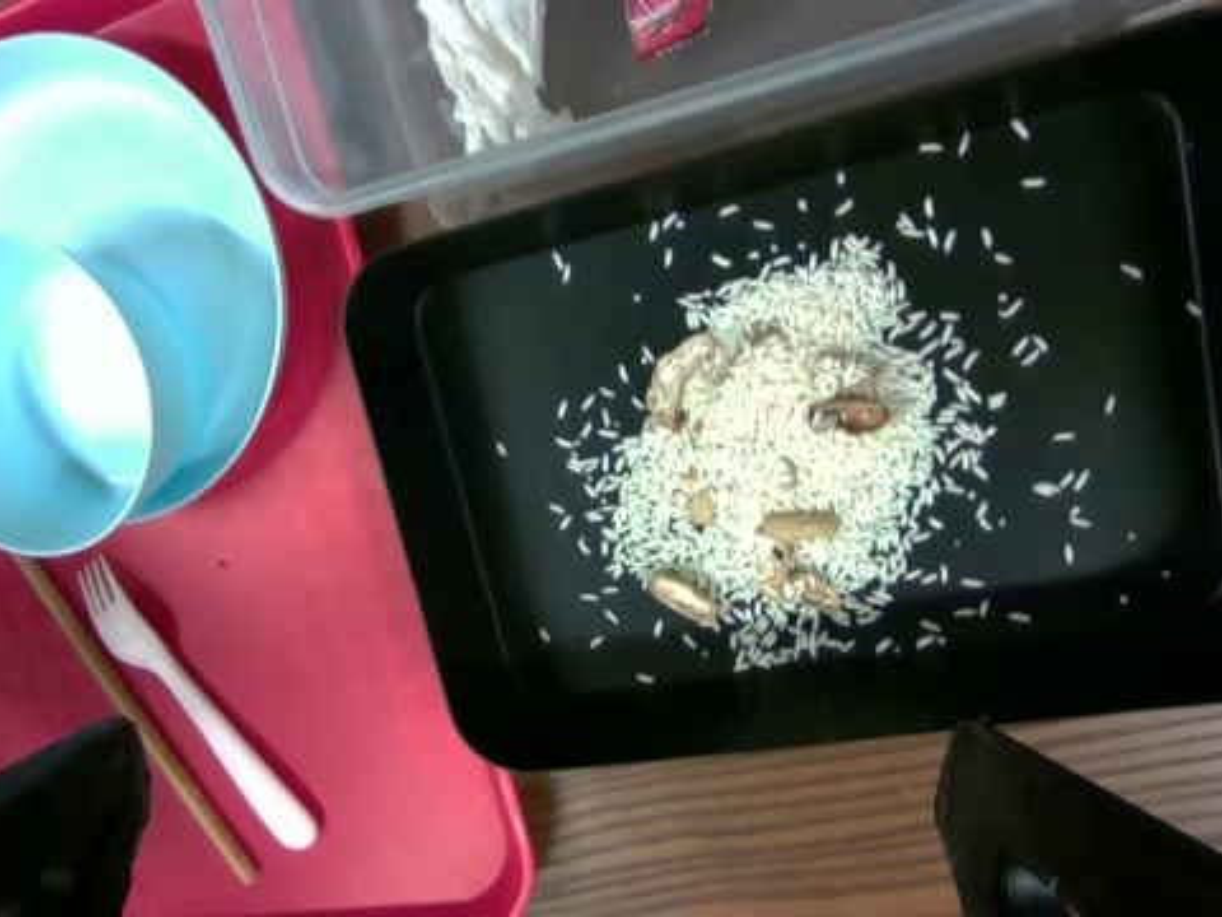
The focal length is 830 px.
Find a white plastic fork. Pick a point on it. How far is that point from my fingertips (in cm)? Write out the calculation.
Where the fingertips would meet: pixel (540, 759), depth ≈ 9.5 cm
White plastic fork: pixel (128, 635), depth ≈ 35.6 cm
Ahead = object depth − fingertip depth = 35.6 − 9.5 = 26.1 cm
Right of the fingertips ≈ -17.9 cm
Down from the fingertips ≈ 4.3 cm
Straight-line distance = √(ahead² + right² + down²) = √(26.1² + (-17.9)² + 4.3²) = 31.9 cm
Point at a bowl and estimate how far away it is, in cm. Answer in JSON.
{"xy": [59, 149], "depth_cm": 31.9}
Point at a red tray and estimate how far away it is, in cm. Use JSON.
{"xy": [271, 574], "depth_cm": 34.4}
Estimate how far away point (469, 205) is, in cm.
28.0
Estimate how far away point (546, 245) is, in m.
0.289
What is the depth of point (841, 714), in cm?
27.5
